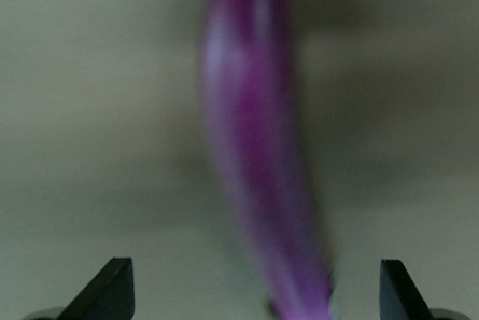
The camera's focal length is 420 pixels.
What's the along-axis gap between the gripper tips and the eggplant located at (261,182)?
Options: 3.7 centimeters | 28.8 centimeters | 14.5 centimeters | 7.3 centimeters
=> 3.7 centimeters
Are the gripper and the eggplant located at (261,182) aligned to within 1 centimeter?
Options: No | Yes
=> No
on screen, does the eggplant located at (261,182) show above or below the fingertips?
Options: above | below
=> above
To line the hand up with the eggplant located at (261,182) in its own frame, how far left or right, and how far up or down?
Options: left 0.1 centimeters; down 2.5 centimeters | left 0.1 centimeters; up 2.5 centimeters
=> left 0.1 centimeters; up 2.5 centimeters
